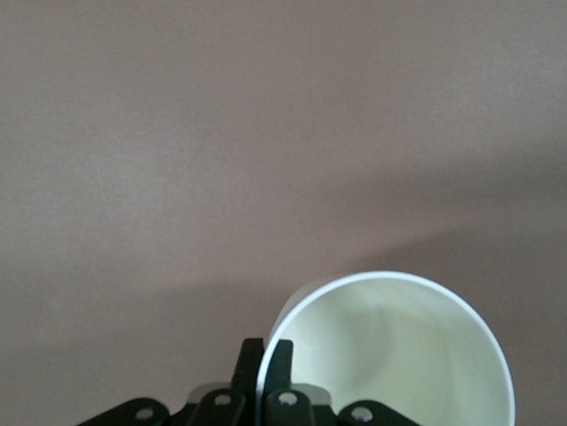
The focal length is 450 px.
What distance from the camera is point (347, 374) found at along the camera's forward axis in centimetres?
20.1

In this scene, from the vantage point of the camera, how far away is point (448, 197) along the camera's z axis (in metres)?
0.282

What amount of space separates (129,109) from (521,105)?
0.248 m

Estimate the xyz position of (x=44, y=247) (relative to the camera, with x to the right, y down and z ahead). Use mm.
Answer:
(-154, 22, 292)

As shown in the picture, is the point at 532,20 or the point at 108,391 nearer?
the point at 532,20

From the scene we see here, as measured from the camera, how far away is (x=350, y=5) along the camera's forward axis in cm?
27.7

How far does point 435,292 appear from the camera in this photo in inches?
5.58

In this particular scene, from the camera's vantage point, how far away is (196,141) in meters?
0.285

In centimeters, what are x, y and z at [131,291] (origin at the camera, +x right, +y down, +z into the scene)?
(-9.8, 5.1, 29.2)

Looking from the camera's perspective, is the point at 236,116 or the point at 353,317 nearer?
the point at 353,317

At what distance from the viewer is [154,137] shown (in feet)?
0.937

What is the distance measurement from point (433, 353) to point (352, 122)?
158mm

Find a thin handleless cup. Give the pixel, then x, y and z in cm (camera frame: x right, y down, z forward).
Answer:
(413,375), at (5.2, 6.5, 17.8)

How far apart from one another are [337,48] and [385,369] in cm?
19.2

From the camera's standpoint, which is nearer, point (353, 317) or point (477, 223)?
point (353, 317)

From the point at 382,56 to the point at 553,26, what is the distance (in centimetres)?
10.9

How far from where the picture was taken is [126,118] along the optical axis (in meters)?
0.285

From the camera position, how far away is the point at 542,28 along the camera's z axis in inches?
10.82
